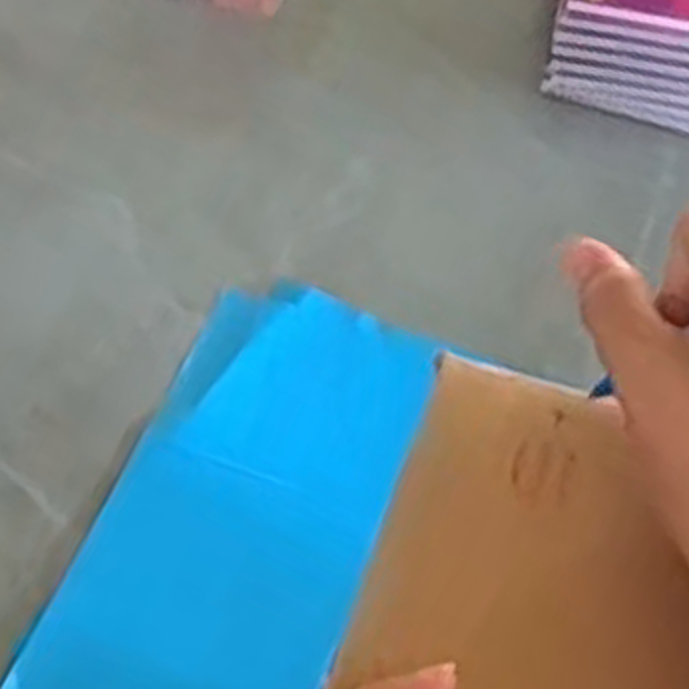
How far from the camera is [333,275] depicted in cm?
86.6

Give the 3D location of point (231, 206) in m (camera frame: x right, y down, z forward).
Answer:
(-0.074, -0.092, 0.909)

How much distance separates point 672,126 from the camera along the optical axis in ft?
3.04

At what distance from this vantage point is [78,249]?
2.848ft

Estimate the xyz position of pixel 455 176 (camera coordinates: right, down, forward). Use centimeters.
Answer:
(7.4, -11.4, 92.9)

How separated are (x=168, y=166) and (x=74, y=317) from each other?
0.515 feet

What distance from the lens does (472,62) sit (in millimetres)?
1007

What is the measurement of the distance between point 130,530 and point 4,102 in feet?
1.25

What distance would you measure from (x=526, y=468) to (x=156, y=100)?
642 millimetres

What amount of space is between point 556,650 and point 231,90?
0.69 metres

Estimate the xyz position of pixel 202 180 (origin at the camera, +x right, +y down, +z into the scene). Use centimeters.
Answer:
(-9.6, -11.1, 92.9)

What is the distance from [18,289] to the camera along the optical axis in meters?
0.84

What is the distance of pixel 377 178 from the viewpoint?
0.93 meters

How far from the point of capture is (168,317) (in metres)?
0.83

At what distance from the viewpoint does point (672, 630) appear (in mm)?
379

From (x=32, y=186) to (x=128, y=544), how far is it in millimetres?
296

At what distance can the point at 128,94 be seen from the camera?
98.4 cm

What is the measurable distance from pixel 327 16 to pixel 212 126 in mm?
154
